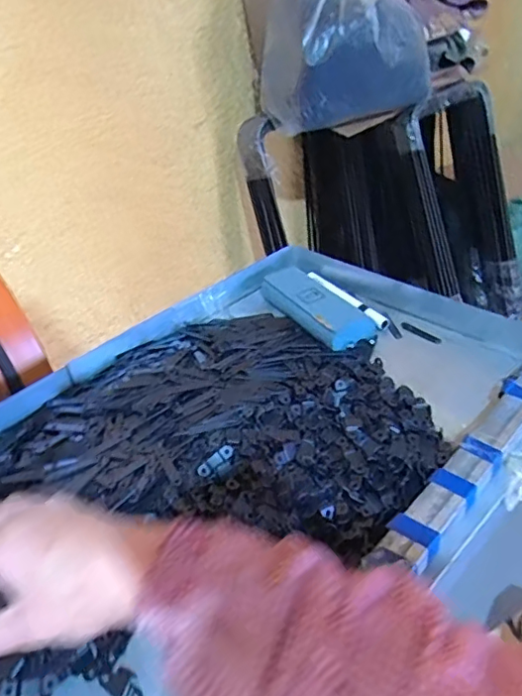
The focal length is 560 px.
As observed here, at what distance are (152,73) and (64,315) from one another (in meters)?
0.614

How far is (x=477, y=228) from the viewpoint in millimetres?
1737

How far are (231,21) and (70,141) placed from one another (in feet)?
1.687

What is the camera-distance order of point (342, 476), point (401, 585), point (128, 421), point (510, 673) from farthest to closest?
point (128, 421) > point (342, 476) > point (401, 585) > point (510, 673)

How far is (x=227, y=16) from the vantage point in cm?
136.5

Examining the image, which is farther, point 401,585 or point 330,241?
point 330,241

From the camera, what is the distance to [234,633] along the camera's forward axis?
0.893ft

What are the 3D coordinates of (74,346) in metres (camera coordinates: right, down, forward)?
(-0.476, -0.004, 1.436)

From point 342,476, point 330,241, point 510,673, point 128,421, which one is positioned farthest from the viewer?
point 330,241

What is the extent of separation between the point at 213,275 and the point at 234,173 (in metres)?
0.296

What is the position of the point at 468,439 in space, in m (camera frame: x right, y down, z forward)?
(0.173, 0.077, 0.477)

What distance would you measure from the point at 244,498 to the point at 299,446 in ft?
0.227

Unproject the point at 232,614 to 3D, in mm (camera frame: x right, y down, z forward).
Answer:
(-14, 128, 275)

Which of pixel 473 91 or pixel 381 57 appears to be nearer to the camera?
pixel 381 57

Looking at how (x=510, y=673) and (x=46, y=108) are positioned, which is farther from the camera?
(x=46, y=108)

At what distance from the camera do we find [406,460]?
47.4 centimetres

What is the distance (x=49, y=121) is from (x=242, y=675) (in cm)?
120.2

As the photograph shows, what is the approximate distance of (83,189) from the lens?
1.306 m

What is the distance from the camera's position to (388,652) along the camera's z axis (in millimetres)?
277

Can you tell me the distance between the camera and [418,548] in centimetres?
40.6

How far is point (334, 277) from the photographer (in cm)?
72.7

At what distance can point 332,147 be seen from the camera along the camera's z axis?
1.616 metres

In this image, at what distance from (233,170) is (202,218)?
0.164m
